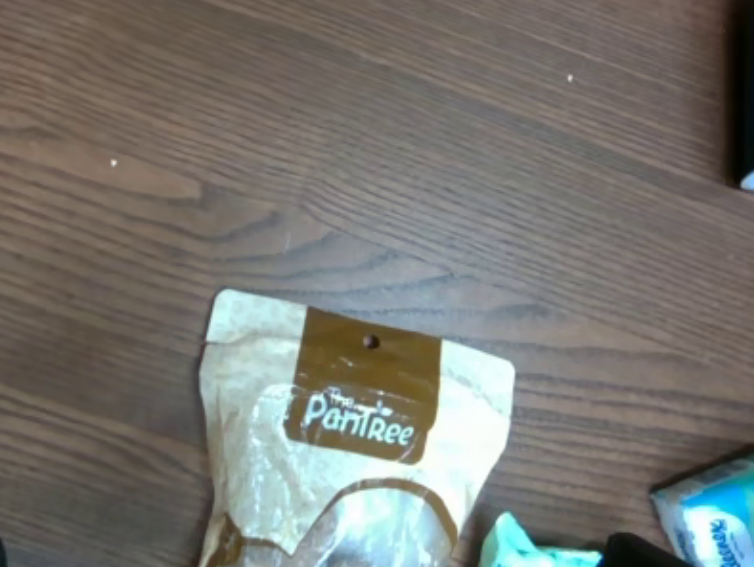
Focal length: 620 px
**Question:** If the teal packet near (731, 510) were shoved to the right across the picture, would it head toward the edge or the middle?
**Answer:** The edge.

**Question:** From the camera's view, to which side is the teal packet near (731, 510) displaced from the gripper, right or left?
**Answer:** Right.

